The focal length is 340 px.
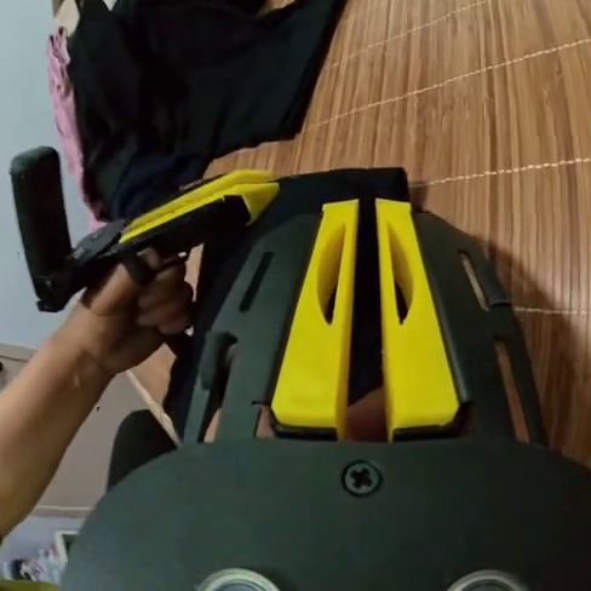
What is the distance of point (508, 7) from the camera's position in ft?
0.459

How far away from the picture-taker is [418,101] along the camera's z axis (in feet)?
0.661

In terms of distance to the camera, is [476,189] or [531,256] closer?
[531,256]

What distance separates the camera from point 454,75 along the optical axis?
0.580 ft

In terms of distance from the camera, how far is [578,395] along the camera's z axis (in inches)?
4.56

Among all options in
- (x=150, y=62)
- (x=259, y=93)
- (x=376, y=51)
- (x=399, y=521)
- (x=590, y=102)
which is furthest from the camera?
(x=150, y=62)

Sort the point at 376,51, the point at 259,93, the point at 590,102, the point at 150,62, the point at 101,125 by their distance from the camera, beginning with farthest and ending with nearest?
the point at 101,125
the point at 150,62
the point at 259,93
the point at 376,51
the point at 590,102

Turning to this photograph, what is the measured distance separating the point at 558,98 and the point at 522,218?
0.074m

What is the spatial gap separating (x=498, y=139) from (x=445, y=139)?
1.49 inches

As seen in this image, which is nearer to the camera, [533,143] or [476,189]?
[533,143]

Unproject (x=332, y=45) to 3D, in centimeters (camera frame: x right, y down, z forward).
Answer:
(2.9, -26.0, 28.7)

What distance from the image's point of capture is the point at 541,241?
135mm

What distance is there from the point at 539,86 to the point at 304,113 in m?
0.231

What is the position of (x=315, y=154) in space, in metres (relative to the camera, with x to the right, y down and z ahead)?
(0.015, -0.126, 0.284)

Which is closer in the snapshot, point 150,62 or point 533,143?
point 533,143

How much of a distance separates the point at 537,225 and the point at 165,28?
1.860 ft

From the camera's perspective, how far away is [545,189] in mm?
132

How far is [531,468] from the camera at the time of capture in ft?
0.148

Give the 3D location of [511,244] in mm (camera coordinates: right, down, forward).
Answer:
(111, -23, 148)

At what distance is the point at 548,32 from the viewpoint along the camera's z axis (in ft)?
0.396

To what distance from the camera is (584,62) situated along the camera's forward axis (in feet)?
0.348
